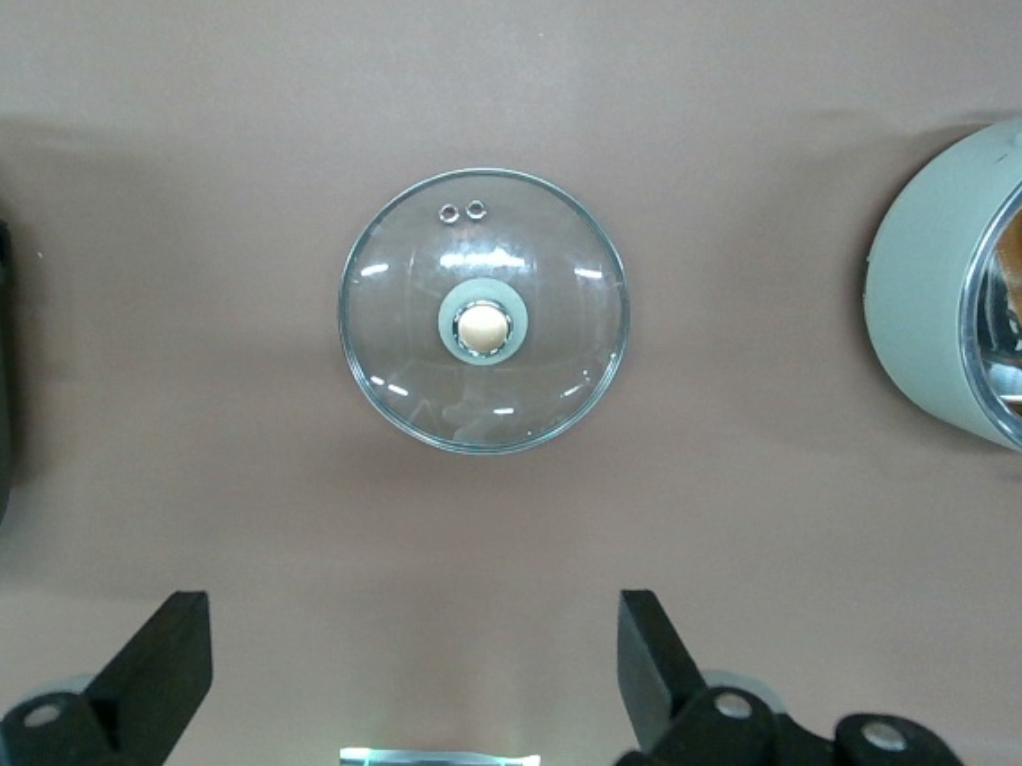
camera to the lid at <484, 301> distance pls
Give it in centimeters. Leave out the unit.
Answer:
53.1
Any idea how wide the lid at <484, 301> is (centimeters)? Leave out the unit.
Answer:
23.6
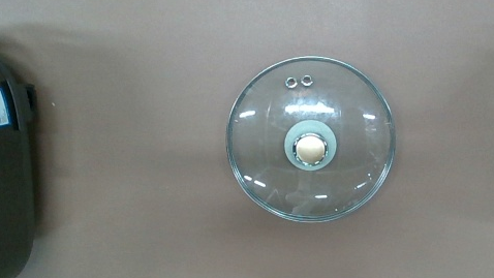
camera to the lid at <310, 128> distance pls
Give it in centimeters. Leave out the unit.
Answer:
53.8
